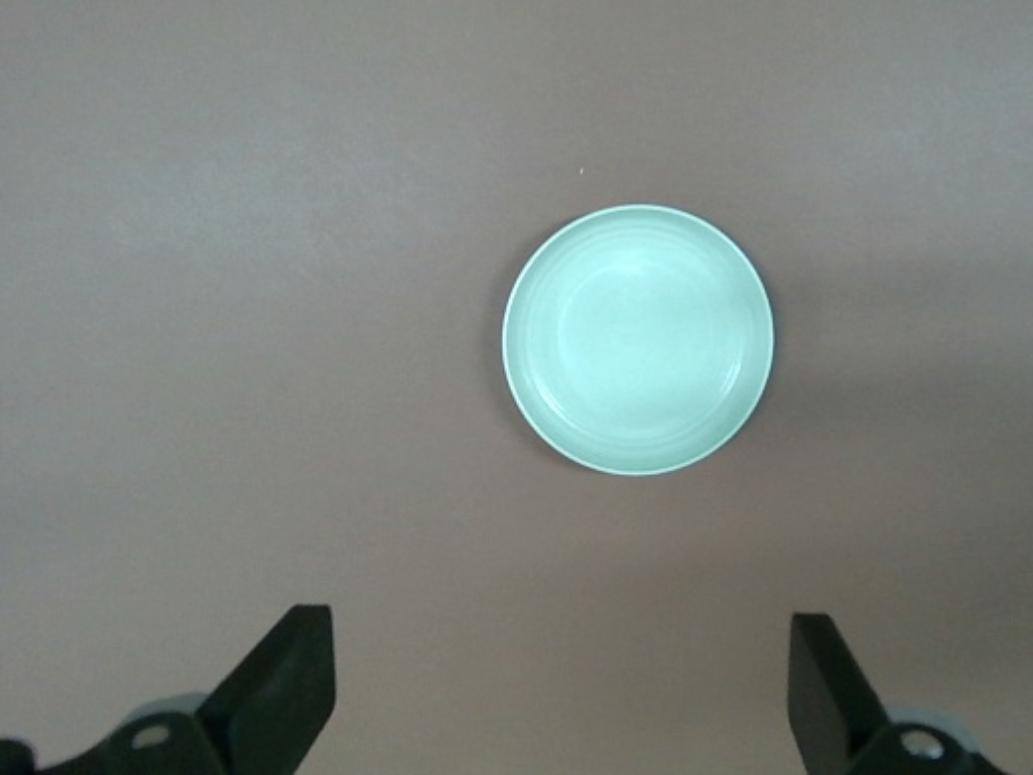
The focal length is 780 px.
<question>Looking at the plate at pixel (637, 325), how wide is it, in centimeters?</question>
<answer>I'd say 17.8 cm.</answer>
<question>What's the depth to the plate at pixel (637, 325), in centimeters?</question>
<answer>I'd say 53.0 cm.</answer>
